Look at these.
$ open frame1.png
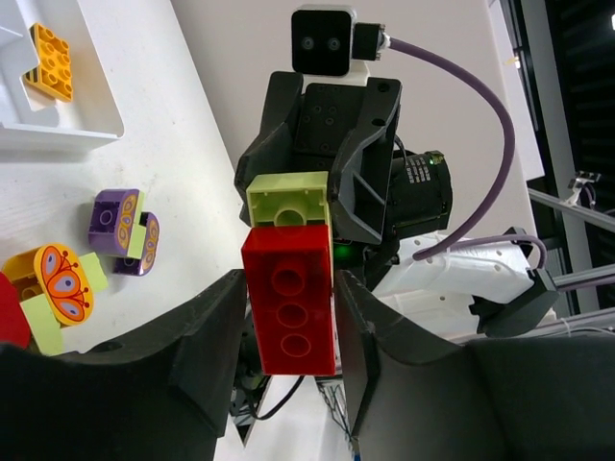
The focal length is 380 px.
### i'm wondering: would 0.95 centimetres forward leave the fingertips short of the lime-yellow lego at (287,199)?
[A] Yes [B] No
A

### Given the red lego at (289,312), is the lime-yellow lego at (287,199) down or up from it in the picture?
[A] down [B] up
B

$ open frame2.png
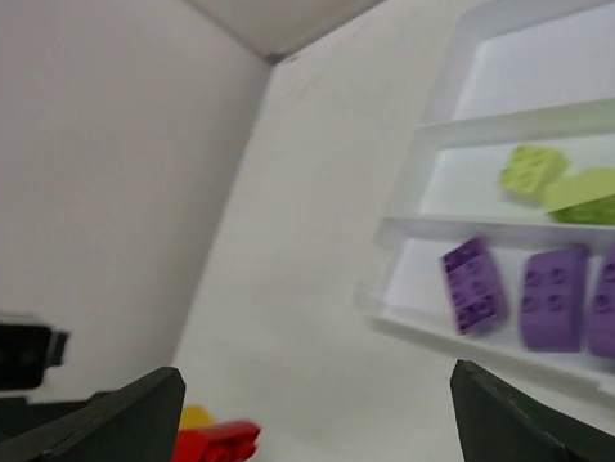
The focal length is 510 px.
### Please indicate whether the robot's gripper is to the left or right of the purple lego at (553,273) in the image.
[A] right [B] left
B

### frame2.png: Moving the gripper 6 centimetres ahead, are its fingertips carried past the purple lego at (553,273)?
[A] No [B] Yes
A

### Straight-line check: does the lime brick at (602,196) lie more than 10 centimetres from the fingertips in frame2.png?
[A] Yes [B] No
A

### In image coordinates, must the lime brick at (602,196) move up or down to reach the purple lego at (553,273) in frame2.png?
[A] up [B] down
B

